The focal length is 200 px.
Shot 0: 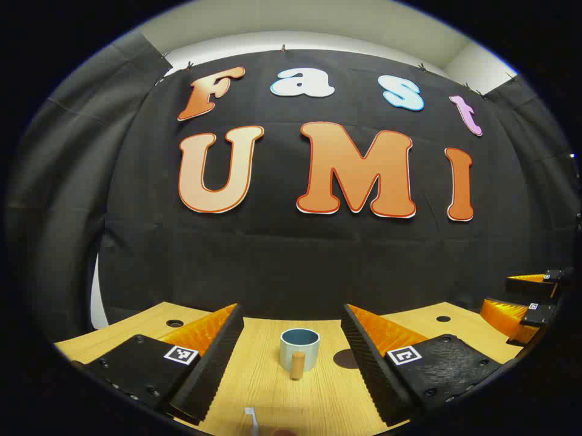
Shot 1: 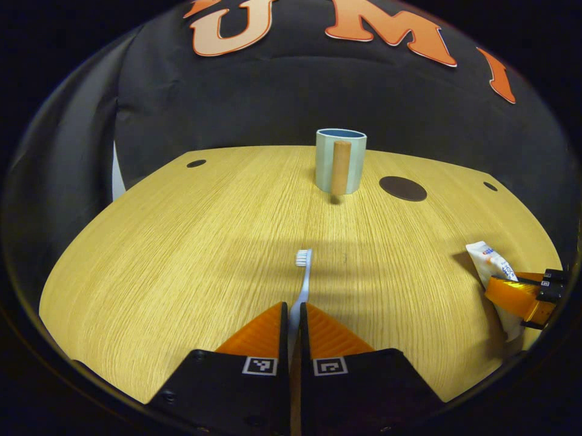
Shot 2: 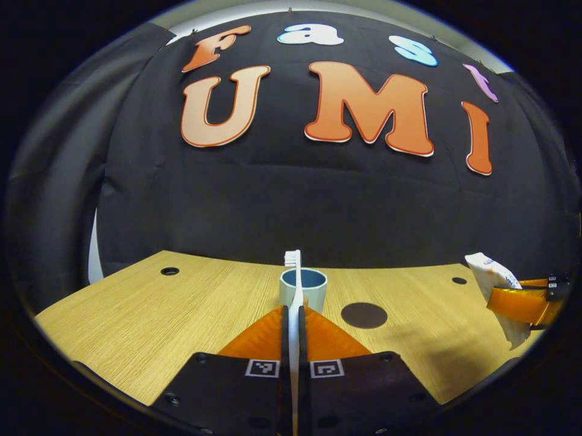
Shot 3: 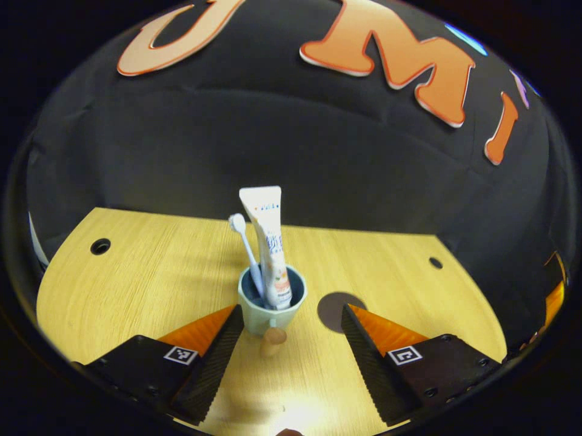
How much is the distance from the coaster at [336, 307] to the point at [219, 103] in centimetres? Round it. Around 45 centimetres.
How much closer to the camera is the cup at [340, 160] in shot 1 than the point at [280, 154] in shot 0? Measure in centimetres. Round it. 32 centimetres.
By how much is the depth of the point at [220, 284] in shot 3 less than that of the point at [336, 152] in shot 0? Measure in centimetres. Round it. 24 centimetres.
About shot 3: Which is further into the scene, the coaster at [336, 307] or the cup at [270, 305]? The coaster.
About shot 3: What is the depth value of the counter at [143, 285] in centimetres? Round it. Around 24 centimetres.
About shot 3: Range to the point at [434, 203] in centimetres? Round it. Around 46 centimetres.
